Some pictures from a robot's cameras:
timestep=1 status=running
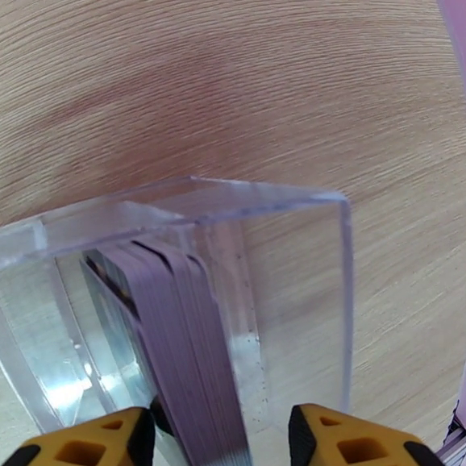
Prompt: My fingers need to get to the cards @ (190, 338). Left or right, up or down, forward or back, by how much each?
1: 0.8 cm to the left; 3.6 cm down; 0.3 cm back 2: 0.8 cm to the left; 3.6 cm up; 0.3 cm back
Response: 2

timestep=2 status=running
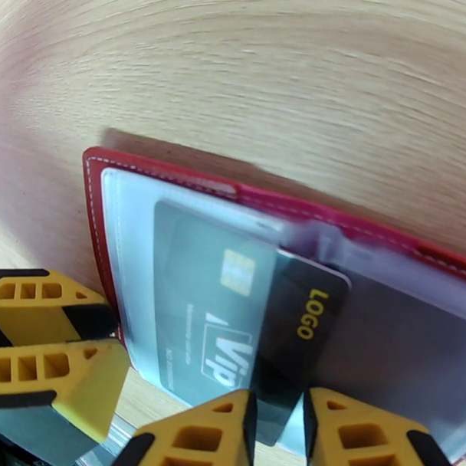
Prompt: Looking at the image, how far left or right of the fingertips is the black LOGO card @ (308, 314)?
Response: 0.5 cm to the right

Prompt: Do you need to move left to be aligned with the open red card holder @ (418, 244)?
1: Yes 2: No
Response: 2

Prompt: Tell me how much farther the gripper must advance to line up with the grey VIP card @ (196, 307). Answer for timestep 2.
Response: 1.6 cm

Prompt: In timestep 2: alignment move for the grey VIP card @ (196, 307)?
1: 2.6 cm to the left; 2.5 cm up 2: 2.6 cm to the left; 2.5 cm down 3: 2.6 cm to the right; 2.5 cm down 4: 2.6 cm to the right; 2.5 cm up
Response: 1

